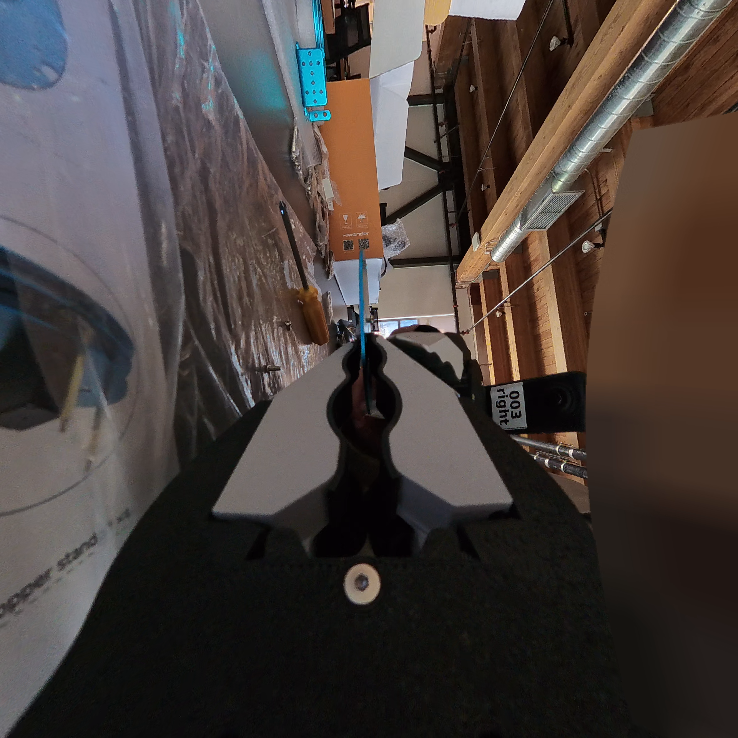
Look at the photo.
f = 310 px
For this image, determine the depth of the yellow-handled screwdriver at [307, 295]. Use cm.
25.7 cm

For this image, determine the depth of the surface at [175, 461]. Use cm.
8.7 cm

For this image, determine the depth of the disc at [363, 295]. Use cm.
12.3 cm

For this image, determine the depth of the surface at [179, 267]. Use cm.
9.5 cm

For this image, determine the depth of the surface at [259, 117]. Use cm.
18.6 cm

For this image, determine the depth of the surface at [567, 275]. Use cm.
380.2 cm

